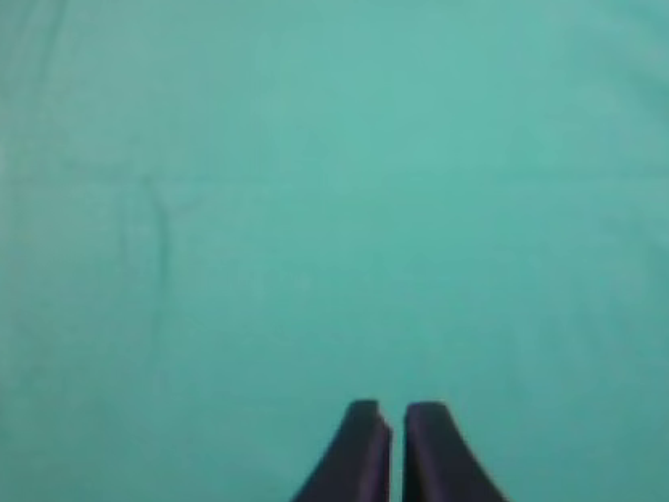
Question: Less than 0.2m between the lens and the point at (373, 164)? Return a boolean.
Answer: False

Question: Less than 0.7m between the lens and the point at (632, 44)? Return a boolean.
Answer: True

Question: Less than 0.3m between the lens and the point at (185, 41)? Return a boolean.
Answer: False

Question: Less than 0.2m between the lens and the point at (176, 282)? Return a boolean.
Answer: False

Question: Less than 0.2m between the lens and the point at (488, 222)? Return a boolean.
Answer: False

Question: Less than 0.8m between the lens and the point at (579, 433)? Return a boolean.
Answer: True

